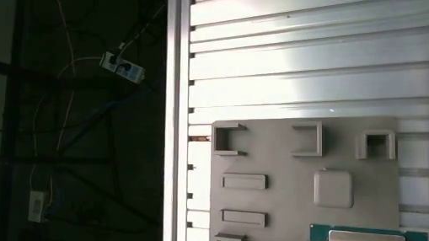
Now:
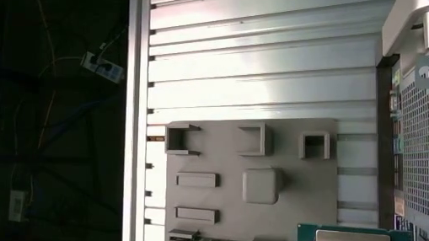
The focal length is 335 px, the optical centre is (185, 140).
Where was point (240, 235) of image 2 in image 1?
[292, 240]
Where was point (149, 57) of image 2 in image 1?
[190, 54]
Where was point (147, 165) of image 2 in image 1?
[188, 166]
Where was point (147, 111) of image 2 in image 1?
[188, 110]
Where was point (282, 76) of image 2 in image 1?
[336, 72]
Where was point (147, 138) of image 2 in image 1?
[189, 138]
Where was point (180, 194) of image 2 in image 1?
[226, 196]
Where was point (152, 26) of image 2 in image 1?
[192, 22]
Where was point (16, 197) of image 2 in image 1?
[36, 198]
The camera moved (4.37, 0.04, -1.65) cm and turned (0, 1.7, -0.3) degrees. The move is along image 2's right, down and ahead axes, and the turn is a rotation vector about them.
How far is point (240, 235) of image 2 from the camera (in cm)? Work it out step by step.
Same point in image 1: (292, 240)
Lens distortion: small
Corrected for the turn = (292, 240) rotated by (0, -1.7, 0.3) degrees = (281, 240)
Parallax in x = 281 - 240 = 41 px
Pixels from centre = 281 - 185 = 96 px
Depth = (focal length × move right - pixels from centre × move ahead) / parallax = (335 × 4.37 - 96 × (-1.65)) / 41 = (1463.95 - (-158.4)) / 41 = 1622.35 / 41 = 39.6 cm
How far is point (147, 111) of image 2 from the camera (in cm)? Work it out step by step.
Same point in image 1: (188, 110)
Lens distortion: small
Corrected for the turn = (188, 110) rotated by (0, -1.7, 0.3) degrees = (178, 110)
Parallax in x = 178 - 147 = 31 px
Pixels from centre = 178 - 185 = -7 px
Depth = (focal length × move right - pixels from centre × move ahead) / parallax = (335 × 4.37 - (-7) × (-1.65)) / 31 = (1463.95 - 11.55) / 31 = 1452.4 / 31 = 46.9 cm
